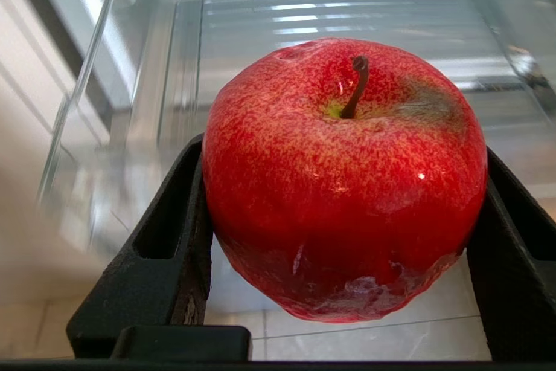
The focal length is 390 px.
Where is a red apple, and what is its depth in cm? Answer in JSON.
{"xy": [343, 196], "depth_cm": 7.3}
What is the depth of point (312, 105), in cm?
8.9
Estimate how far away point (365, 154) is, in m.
0.076
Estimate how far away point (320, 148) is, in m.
0.077
